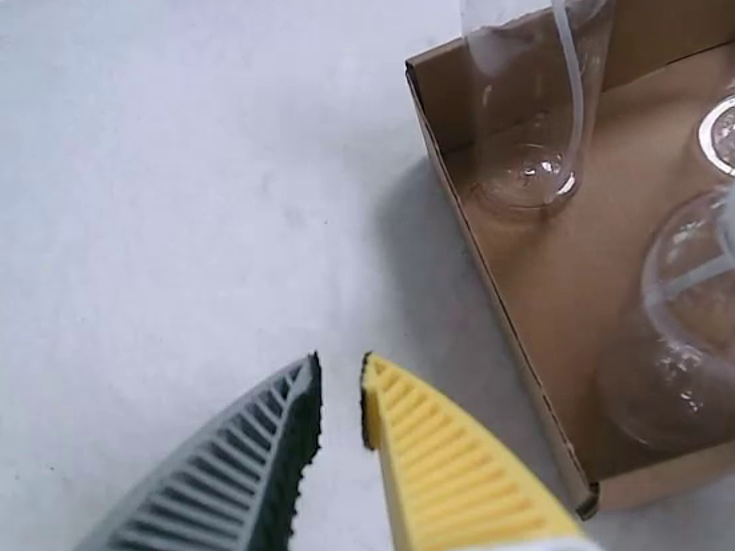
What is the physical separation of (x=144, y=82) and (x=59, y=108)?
0.044m

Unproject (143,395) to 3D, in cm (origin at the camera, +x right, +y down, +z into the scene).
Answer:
(-8.6, 4.6, 23.3)

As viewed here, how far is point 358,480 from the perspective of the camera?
0.206 m

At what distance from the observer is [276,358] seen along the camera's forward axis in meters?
0.229

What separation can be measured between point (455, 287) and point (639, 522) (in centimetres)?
9.6

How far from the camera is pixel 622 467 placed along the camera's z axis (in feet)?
0.647

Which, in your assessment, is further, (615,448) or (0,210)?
(0,210)

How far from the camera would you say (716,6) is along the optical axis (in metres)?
0.229

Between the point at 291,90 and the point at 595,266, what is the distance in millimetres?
152

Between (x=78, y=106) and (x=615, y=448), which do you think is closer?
(x=615, y=448)

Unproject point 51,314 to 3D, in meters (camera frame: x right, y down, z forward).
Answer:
(-0.133, 0.016, 0.253)

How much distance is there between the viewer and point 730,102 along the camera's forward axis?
23.4 centimetres

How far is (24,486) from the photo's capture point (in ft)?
0.744

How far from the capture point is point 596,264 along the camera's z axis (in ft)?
0.727

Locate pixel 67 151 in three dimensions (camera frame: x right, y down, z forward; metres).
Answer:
(-0.141, -0.058, 0.282)

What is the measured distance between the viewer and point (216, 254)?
252 mm

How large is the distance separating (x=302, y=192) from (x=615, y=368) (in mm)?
138

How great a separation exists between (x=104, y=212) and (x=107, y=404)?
86mm

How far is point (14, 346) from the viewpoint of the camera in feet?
0.821

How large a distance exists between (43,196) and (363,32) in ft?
0.544
